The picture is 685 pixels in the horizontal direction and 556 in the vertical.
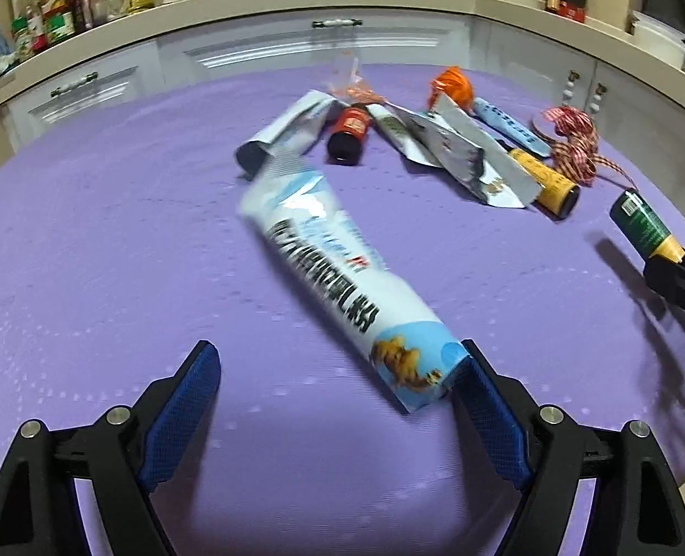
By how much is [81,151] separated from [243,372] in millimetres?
324

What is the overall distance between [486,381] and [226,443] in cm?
8.6

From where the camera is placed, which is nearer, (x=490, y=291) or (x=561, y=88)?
(x=490, y=291)

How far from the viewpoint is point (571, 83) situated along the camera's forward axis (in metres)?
0.524

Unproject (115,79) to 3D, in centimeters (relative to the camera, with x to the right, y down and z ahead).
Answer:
(-47.8, -41.0, 51.3)

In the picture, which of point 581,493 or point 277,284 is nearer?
point 581,493

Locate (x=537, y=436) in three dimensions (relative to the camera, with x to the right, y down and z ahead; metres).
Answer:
(0.049, 0.040, 0.069)

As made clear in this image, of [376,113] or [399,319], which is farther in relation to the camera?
[376,113]

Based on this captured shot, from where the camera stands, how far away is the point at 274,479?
0.095 m

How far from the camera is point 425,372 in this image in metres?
0.097

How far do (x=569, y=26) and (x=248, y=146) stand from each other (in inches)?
29.25

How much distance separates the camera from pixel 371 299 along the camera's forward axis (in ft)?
0.365

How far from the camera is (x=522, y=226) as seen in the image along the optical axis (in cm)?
17.6

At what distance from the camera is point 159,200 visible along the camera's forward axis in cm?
19.3

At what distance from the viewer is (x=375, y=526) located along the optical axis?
85 millimetres

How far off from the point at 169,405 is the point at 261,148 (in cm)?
14.9

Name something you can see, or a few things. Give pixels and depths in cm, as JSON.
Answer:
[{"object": "white-and-blue printed snack wrapper", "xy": [341, 280], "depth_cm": 11.8}]

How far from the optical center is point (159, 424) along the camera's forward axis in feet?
0.231
